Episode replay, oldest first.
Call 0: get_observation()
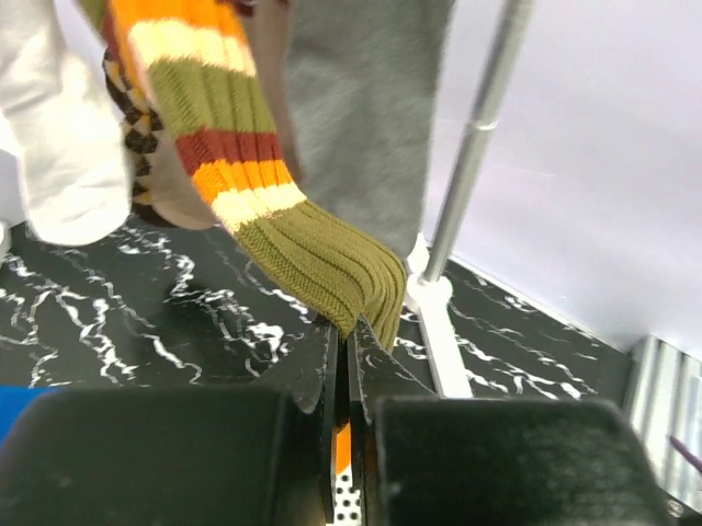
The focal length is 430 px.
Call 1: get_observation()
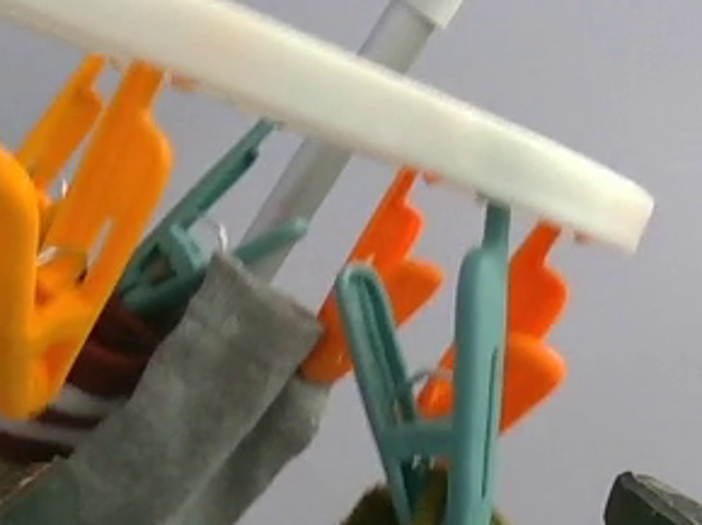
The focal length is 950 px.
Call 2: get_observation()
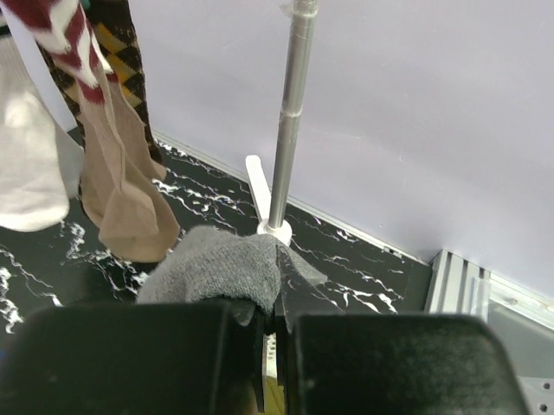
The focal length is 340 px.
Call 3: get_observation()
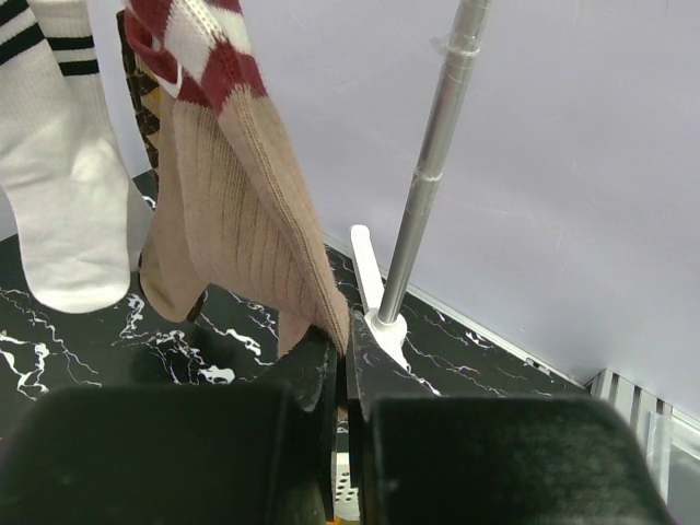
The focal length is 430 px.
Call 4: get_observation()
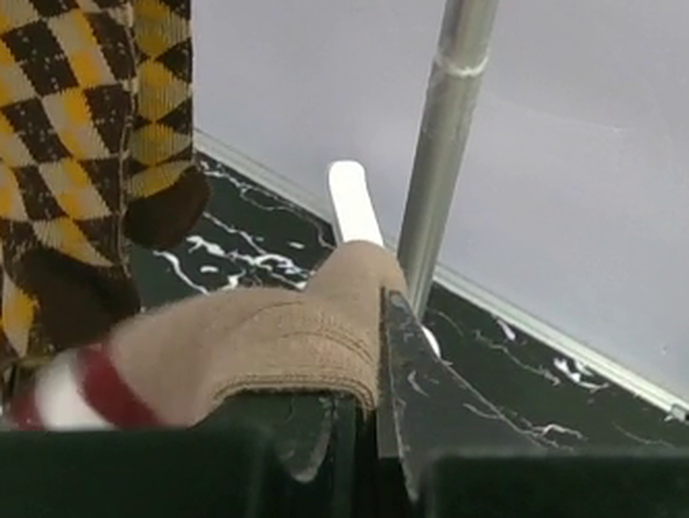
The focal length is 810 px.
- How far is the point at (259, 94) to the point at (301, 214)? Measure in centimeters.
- about 11.8 centimeters
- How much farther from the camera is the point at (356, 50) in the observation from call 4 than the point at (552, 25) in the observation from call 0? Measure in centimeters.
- 16.4 centimeters
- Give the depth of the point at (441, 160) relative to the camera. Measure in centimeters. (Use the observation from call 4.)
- about 39.3 centimeters
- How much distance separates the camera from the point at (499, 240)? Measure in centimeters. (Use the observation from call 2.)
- about 55.4 centimeters
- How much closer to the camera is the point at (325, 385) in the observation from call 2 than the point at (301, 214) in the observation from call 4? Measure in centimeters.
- 60.0 centimeters
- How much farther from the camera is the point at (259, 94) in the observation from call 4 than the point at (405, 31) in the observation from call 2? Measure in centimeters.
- 25.6 centimeters
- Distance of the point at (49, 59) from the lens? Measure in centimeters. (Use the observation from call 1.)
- about 52.1 centimeters
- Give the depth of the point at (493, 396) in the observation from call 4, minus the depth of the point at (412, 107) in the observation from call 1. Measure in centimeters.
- 39.5 centimeters
